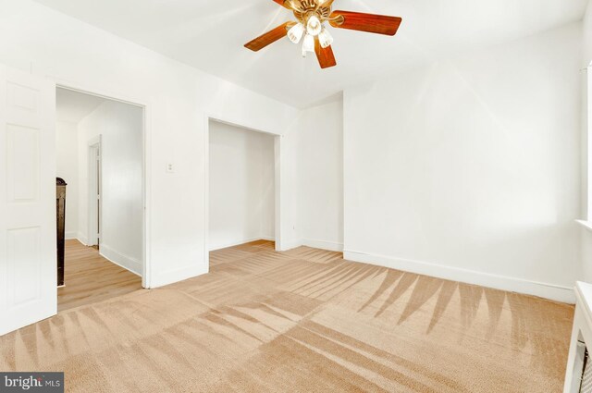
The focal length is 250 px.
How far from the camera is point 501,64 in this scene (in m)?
2.80

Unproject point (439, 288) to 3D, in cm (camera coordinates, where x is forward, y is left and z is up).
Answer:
(284, -164, -105)

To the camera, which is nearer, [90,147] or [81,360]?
[81,360]

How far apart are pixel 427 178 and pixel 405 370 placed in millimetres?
2422

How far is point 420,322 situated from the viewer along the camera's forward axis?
7.06ft

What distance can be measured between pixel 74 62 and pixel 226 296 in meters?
2.68

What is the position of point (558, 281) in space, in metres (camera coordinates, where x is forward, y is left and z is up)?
(2.54, -2.67, -0.87)

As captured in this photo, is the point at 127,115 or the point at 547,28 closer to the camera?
the point at 547,28

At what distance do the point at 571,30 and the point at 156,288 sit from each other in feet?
16.8

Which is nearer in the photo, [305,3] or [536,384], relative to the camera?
[536,384]

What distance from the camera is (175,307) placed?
7.91 feet

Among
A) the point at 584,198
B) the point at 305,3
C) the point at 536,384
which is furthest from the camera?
the point at 584,198

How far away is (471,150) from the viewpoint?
298 centimetres

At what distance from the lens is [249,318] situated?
7.23 ft

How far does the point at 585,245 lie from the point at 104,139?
6517mm

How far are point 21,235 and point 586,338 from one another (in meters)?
3.39

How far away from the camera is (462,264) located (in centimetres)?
304

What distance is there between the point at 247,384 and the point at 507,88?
3.74 meters

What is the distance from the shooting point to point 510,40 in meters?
2.72

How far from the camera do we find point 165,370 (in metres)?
1.58

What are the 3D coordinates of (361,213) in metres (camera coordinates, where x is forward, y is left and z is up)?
(3.89, -1.02, -0.26)

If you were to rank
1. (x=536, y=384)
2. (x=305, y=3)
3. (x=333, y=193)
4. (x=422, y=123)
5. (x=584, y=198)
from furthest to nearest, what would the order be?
(x=333, y=193), (x=422, y=123), (x=584, y=198), (x=305, y=3), (x=536, y=384)

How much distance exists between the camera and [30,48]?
2084mm
